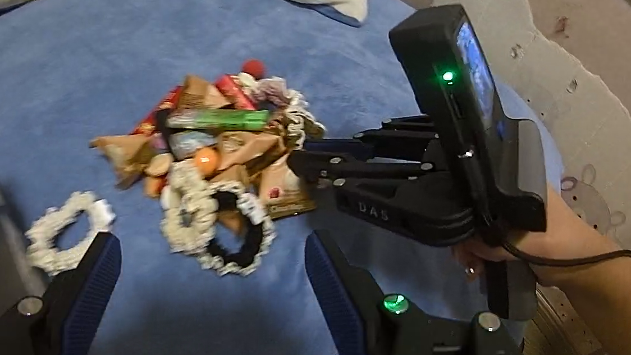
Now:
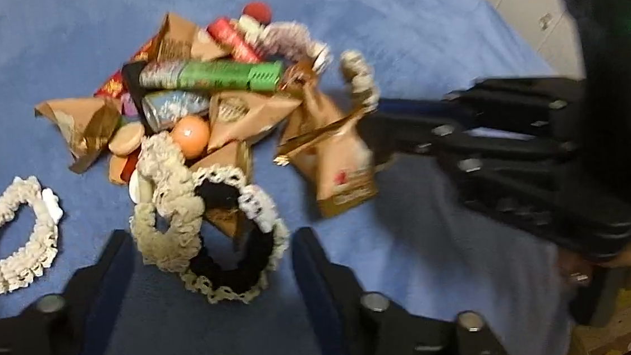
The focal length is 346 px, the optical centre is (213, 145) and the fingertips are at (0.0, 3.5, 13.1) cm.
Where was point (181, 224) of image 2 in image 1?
[203, 216]
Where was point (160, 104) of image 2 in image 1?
[183, 140]
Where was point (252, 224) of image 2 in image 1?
[246, 219]
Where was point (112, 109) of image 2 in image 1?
[150, 143]
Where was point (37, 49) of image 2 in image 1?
[79, 94]
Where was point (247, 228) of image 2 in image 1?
[245, 223]
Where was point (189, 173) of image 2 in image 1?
[207, 185]
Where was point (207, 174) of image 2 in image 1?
[218, 186]
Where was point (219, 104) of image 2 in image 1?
[224, 140]
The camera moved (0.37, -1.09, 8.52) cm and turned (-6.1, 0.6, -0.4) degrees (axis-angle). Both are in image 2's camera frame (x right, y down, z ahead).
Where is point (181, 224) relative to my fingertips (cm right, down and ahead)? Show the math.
Match in image 1: (203, 216)
Lens distortion: small
Corrected for the turn = (203, 216) rotated by (6.1, -0.6, 0.4) degrees = (199, 178)
Disparity in y = 178 - 224 = -46 px
Pixels from centre = 178 - 145 = 33 px
Depth = (focal length * move down - pixels from centre * move ahead) / disparity = (346 * (-1.09) - 33 * 8.52) / (-46) = (-377.14 - 281.16) / (-46) = -658.3 / (-46) = 14.3 cm
Right of the camera = (x - centre x) * depth / focal length = (181 - 213) * 14.3 / 346 = -1.3 cm
Down from the camera = (y - centre y) * depth / focal length = (224 - 145) * 14.3 / 346 = 3.3 cm
From the fingertips = (right, down, depth) - fingertips = (-1.3, 3.3, 14.3) - (0.0, 3.5, 13.1) = (-1.3, -0.2, 1.2) cm
If I closed now, would that point be between the fingertips? maybe
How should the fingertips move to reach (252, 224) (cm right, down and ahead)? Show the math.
Match in image 1: (246, 219)
Lens distortion: small
Corrected for the turn = (246, 219) rotated by (6.1, -0.6, 0.4) degrees = (241, 181)
Disparity in y = 181 - 224 = -43 px
Pixels from centre = 181 - 145 = 36 px
Depth = (focal length * move down - pixels from centre * move ahead) / disparity = (346 * (-1.09) - 36 * 8.52) / (-43) = (-377.14 - 306.72) / (-43) = -683.86 / (-43) = 15.9 cm
Right of the camera = (x - centre x) * depth / focal length = (252 - 213) * 15.9 / 346 = 1.8 cm
Down from the camera = (y - centre y) * depth / focal length = (224 - 145) * 15.9 / 346 = 3.6 cm
From the fingertips = (right, down, depth) - fingertips = (1.8, 3.6, 15.9) - (0.0, 3.5, 13.1) = (1.8, 0.1, 2.8) cm
If I closed now, would that point be between the fingertips? no
